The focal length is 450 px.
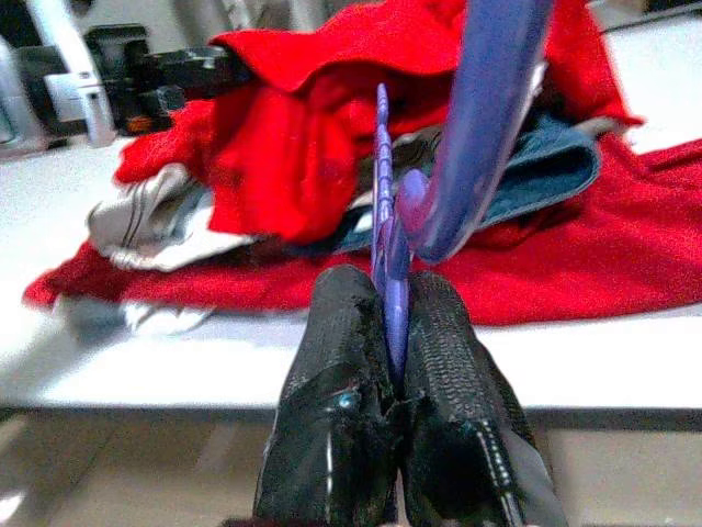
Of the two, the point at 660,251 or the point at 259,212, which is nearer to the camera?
the point at 660,251

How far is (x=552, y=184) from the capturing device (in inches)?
8.90

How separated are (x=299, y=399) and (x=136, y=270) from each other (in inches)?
11.02

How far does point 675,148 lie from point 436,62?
0.173 metres

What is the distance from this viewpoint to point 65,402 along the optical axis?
0.264 meters

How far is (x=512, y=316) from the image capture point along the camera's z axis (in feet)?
0.725

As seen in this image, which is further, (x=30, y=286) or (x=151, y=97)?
(x=30, y=286)

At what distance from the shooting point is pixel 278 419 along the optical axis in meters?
0.060

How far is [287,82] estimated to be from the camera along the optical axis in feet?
0.896

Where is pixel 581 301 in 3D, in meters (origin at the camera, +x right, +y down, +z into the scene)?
(0.114, 0.021, 0.214)

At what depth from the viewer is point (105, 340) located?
0.303 m

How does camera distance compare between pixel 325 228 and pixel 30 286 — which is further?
pixel 30 286

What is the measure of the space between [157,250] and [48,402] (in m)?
0.113

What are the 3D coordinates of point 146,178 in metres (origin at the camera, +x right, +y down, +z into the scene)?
(-0.156, -0.062, 0.339)

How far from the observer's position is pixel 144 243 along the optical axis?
1.064 ft

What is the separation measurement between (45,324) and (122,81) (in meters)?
0.211

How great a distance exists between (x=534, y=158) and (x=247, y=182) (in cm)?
17.1

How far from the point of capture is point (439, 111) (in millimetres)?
247

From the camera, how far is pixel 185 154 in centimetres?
33.7

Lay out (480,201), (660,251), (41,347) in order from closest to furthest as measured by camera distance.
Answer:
(480,201)
(660,251)
(41,347)

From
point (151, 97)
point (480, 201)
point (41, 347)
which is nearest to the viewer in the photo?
point (480, 201)

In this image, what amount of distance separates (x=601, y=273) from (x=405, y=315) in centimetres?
18.6

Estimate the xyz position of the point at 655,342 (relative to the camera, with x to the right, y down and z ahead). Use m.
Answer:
(0.138, 0.037, 0.196)
